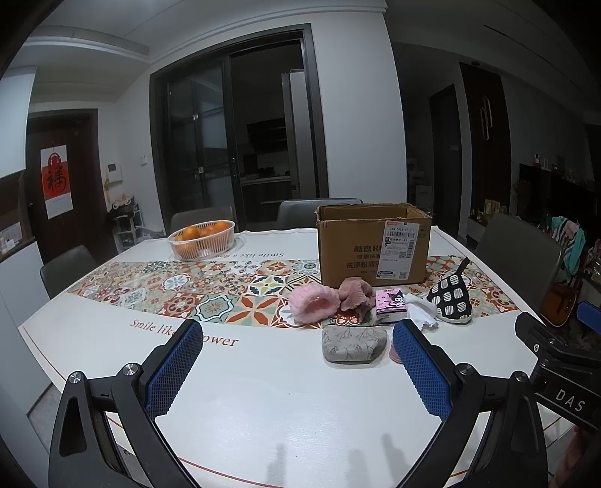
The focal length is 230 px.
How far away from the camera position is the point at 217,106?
157.9cm

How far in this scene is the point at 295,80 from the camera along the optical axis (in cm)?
149.3

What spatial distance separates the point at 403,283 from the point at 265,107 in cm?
379.5

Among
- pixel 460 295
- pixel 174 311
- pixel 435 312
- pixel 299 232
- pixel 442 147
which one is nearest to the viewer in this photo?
pixel 460 295

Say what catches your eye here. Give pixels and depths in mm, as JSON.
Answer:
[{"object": "grey pouch", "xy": [353, 344], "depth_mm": 302}]

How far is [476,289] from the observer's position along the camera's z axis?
0.399 meters

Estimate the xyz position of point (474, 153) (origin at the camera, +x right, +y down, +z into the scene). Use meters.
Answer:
(1.990, -1.148, 1.850)

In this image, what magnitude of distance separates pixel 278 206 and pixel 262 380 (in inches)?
138.01

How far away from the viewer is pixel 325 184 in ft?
5.325

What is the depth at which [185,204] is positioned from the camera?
1.990m

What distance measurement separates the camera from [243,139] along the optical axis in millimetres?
3565

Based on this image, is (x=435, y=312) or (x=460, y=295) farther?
(x=435, y=312)

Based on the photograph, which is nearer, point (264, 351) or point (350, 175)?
point (264, 351)

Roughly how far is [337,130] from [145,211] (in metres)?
1.930

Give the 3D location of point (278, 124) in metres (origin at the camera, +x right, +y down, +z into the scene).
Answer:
(-0.312, -2.132, 3.326)

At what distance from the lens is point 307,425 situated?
0.695 ft

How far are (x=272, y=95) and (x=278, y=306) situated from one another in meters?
3.841

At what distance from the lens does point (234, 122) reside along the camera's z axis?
160.7cm
